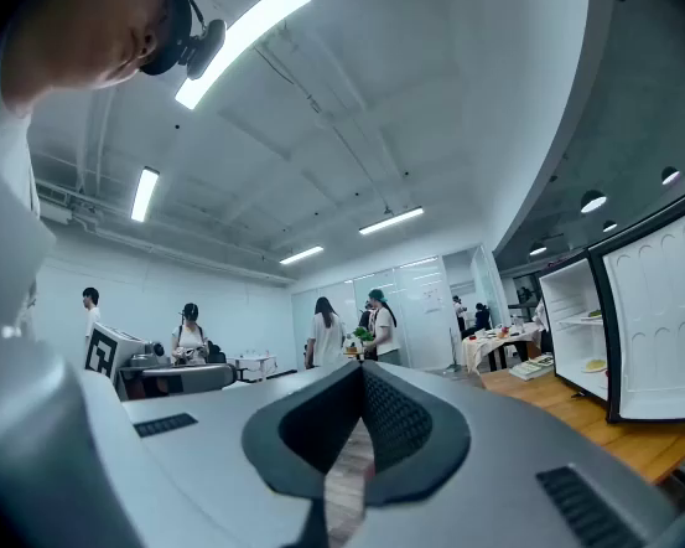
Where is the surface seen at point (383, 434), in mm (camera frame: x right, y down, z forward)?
(18, 77, 72)

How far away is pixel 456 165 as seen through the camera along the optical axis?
2841 millimetres

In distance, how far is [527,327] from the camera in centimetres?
143.1

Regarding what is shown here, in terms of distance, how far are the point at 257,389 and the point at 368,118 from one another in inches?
123.52

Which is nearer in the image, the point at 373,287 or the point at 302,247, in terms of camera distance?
the point at 373,287

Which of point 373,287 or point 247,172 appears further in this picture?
point 373,287

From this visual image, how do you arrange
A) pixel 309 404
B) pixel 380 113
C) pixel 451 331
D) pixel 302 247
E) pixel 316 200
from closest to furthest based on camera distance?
pixel 309 404 < pixel 380 113 < pixel 451 331 < pixel 316 200 < pixel 302 247

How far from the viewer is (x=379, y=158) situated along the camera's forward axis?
9.399 feet

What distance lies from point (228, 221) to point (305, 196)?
190.1 cm

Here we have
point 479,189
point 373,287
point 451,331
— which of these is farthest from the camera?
point 373,287

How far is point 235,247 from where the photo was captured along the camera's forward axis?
412.7 cm

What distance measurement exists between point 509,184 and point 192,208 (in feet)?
18.17

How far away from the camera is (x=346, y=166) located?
9.978 feet

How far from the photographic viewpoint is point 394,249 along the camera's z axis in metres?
4.23

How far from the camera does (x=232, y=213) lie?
12.360 ft

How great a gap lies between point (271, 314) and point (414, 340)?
3.78 m

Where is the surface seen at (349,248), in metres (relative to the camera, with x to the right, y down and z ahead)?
(0.189, -0.666, 4.864)

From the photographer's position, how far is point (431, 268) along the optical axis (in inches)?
147.67

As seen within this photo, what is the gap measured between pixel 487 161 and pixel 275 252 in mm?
5262

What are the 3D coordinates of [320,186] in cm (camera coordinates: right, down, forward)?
(-44.8, -167.2, 341.2)

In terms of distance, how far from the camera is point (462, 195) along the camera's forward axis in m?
3.48

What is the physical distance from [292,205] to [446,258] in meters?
3.60

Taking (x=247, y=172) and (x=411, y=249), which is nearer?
(x=247, y=172)
